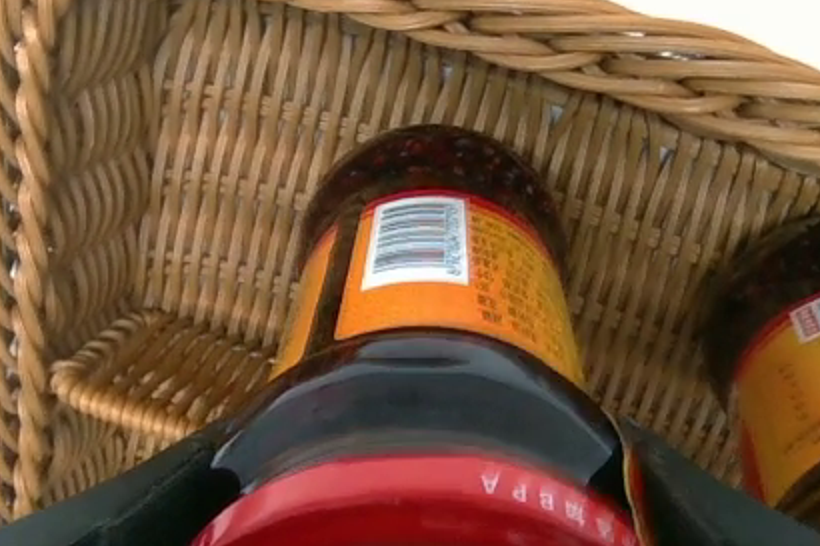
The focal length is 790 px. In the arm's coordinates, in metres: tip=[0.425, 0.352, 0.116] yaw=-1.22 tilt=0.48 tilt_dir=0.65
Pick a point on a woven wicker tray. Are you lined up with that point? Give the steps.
Woven wicker tray: pixel (189, 55)
Where the gripper would land: (429, 433)
Offset right in the picture ~ -0.082 m
Offset up in the picture ~ 0.061 m
Picture right, in the arm's axes = (cos(yaw), sin(yaw)) = (cos(-1.22), sin(-1.22)) = (0.344, -0.939)
Picture up, in the arm's axes = (-sin(yaw), cos(yaw)) = (0.939, 0.344)
Move = offset right * picture right + offset up * picture up = -0.082 * (0.344, -0.939) + 0.061 * (0.939, 0.344) = (0.029, 0.098) m
Target = tip + move = (0.425, 0.352) + (0.029, 0.098) = (0.454, 0.450) m
Distance to move = sqrt(0.029**2 + 0.098**2) = 0.102 m
Lined up (within 0.02 m)? 0.102 >= 0.02, so no
